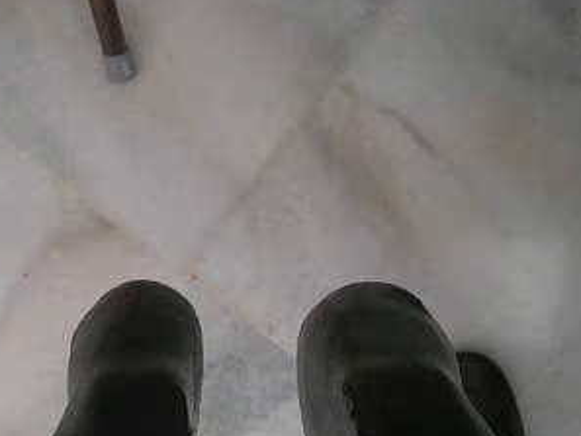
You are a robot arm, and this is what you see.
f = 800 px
* **estimated depth of pixel <511, 18>:** 24.1 inches
* **pixel <90, 88> camera distance:** 24.5 inches
* **measured distance pixel <312, 133> to pixel <446, 290>:** 6.0 inches
* **pixel <446, 290> depth (from camera):** 23.7 inches
